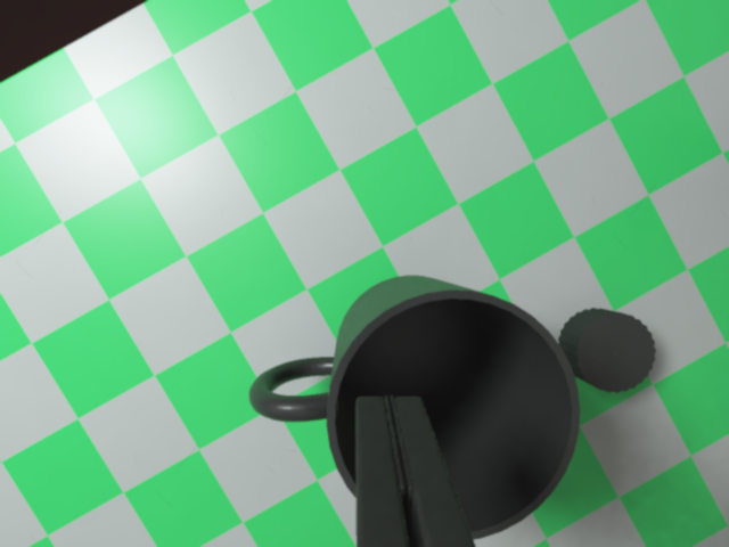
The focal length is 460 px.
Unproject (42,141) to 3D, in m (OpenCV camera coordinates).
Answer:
(-0.182, -0.075, 0.259)

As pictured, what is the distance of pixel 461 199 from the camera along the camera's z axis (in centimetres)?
26.8

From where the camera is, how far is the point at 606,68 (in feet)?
0.878

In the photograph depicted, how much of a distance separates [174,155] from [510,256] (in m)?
0.204

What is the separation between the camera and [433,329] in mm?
267

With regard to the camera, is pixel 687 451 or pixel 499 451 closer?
pixel 499 451

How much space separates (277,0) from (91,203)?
0.514 ft

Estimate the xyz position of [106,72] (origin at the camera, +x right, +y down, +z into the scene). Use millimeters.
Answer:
(-146, -114, 258)

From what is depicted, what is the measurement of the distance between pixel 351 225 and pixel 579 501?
0.713 feet

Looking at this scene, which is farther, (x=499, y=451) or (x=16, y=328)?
(x=16, y=328)

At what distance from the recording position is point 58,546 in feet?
0.883

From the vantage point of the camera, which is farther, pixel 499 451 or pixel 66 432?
pixel 66 432

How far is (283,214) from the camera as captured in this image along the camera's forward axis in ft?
0.869

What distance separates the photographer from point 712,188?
10.73 inches

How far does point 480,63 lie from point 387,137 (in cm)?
6.9

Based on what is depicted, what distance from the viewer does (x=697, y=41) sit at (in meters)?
0.269

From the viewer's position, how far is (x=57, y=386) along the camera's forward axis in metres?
0.265
